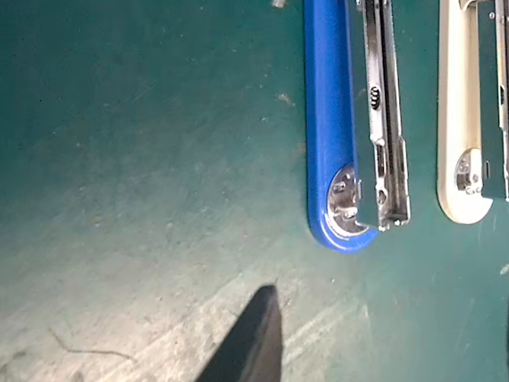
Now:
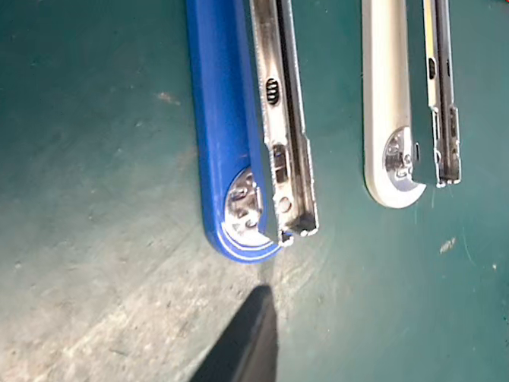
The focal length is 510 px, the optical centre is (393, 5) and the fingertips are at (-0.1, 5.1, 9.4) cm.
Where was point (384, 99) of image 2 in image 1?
[456, 122]
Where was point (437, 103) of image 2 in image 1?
[506, 127]
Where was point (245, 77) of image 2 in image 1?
[351, 85]
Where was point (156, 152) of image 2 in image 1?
[275, 144]
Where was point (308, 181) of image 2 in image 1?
[401, 178]
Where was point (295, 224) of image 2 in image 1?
[389, 216]
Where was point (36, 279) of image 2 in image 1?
[181, 239]
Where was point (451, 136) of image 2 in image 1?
out of view
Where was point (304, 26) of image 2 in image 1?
[399, 47]
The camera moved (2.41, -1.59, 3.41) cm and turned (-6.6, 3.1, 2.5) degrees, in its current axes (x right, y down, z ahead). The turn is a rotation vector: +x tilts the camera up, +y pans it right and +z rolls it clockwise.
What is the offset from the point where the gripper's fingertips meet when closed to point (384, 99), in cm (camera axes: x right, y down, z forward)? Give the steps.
In image 1: (456, 122)
Lens distortion: small
With the camera's turn undone = (456, 122) rotated by (6.6, -3.1, -2.5) degrees = (431, 59)
Parallax in x = 431 - 384 = 47 px
Pixels from centre = 431 - 393 = 38 px
Depth = (focal length × move right - pixels from centre × move ahead) / parallax = (510 × 2.41 - 38 × 3.41) / 47 = (1229.1 - 129.58) / 47 = 1099.52 / 47 = 23.4 cm
Right of the camera ≈ -0.4 cm
Down from the camera ≈ 4.0 cm
Offset = (right, down, depth) - fingertips = (-0.4, 4.0, 23.4) - (-0.1, 5.1, 9.4) = (-0.3, -1.1, 14.0) cm
Is that point where the fingertips would close? no
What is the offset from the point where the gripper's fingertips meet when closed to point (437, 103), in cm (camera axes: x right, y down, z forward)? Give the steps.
In image 1: (506, 127)
Lens distortion: small
With the camera's turn undone = (506, 127) rotated by (6.6, -3.1, -2.5) degrees = (479, 61)
Parallax in x = 479 - 437 = 42 px
Pixels from centre = 479 - 393 = 86 px
Depth = (focal length × move right - pixels from centre × move ahead) / parallax = (510 × 2.41 - 86 × 3.41) / 42 = (1229.1 - 293.26) / 42 = 935.84 / 42 = 22.3 cm
Right of the camera ≈ 1.9 cm
Down from the camera ≈ 4.0 cm
Offset = (right, down, depth) - fingertips = (1.9, 4.0, 22.3) - (-0.1, 5.1, 9.4) = (2.0, -1.1, 12.9) cm
Is that point where the fingertips would close? no
